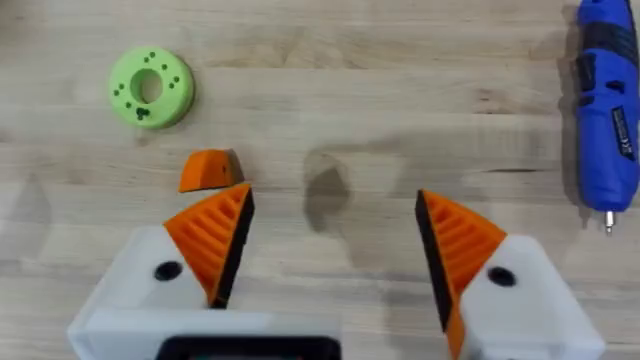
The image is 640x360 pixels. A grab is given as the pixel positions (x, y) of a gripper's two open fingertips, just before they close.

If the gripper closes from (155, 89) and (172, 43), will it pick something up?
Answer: Yes

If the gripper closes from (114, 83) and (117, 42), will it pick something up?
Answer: No

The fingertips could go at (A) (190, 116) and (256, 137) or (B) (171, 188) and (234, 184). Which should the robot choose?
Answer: B

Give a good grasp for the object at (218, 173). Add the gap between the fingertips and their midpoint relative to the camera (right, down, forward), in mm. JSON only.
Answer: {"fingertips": [[167, 182], [238, 174]], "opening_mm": 71, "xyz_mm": [-116, 4, 349]}

